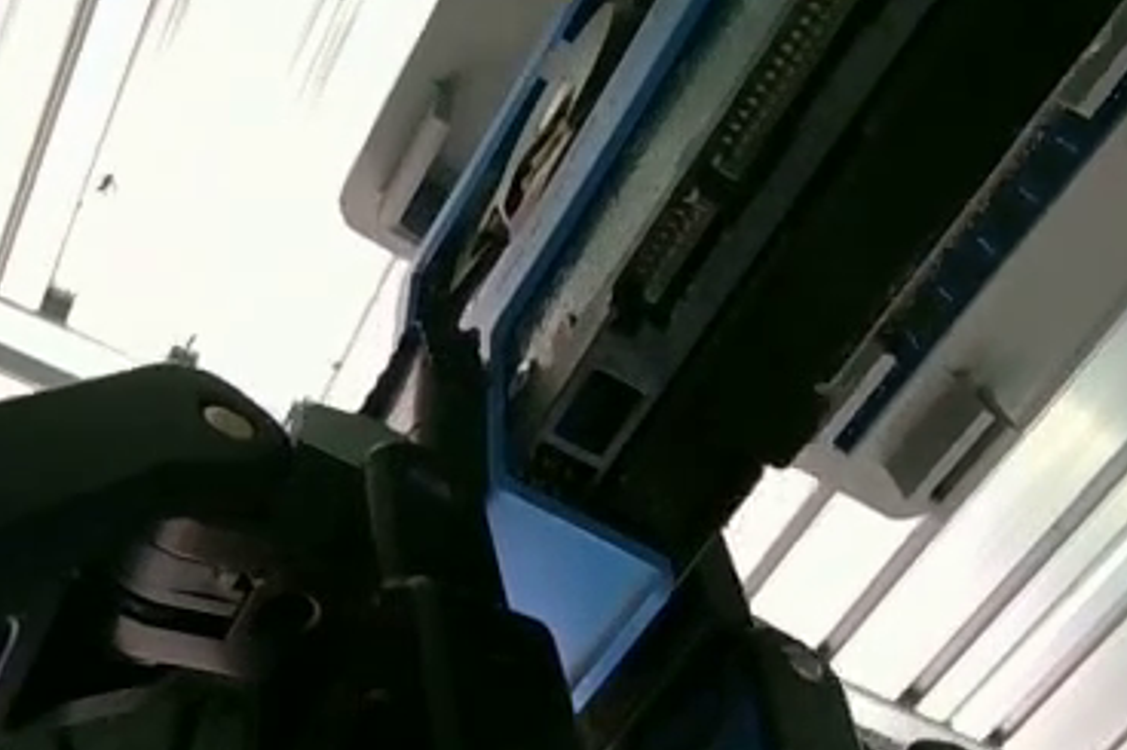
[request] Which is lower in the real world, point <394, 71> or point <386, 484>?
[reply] point <394, 71>
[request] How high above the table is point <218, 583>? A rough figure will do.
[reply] approximately 10 inches
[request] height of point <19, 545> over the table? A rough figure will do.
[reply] approximately 11 inches
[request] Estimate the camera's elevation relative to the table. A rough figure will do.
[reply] approximately 14 inches
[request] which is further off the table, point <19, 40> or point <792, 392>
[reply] point <792, 392>
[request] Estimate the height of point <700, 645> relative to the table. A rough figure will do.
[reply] approximately 9 inches
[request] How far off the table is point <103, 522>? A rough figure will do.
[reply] approximately 10 inches
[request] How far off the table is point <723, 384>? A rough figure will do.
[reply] approximately 9 inches
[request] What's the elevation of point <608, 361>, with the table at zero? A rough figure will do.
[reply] approximately 9 inches
